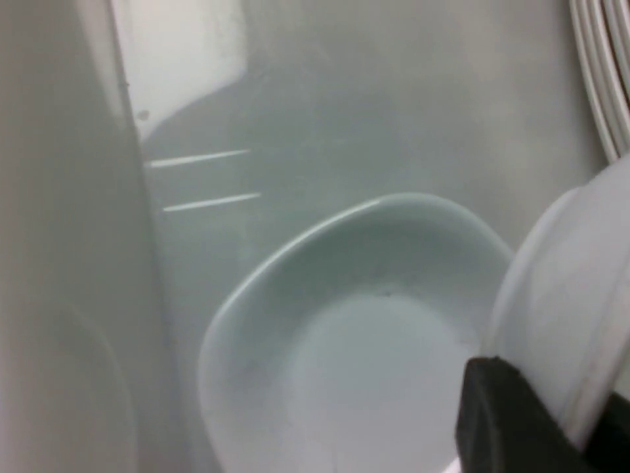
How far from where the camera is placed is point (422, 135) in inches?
10.00

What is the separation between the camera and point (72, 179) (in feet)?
0.753

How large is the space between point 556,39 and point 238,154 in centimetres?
15.2

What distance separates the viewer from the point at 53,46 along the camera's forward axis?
238 millimetres

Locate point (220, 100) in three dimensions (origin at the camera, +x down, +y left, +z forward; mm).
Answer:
(-56, 39, 244)

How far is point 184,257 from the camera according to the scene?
0.229 meters

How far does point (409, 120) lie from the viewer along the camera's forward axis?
25.5 centimetres

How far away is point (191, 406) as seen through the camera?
0.721 feet

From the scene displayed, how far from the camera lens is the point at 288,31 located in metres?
0.255

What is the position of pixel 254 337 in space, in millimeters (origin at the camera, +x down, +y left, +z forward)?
(39, 23, 227)

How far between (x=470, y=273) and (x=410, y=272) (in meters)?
0.024

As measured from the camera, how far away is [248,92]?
0.809 ft

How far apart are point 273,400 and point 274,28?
0.502ft

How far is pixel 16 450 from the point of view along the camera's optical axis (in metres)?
0.209

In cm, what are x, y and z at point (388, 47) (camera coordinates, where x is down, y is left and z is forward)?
(-8.1, -3.1, 26.0)

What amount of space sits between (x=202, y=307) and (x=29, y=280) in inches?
2.56

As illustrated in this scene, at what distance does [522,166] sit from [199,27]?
5.84 inches
